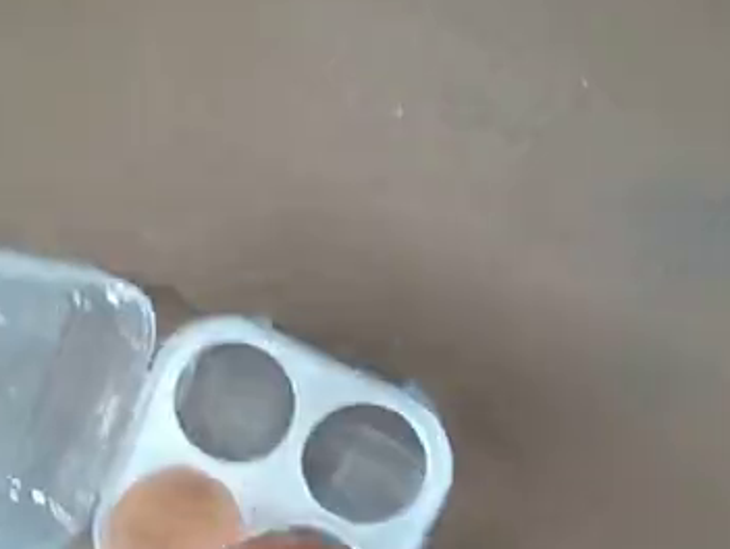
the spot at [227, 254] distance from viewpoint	29cm
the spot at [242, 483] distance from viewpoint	26cm
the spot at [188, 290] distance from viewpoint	29cm
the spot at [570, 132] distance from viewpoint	27cm
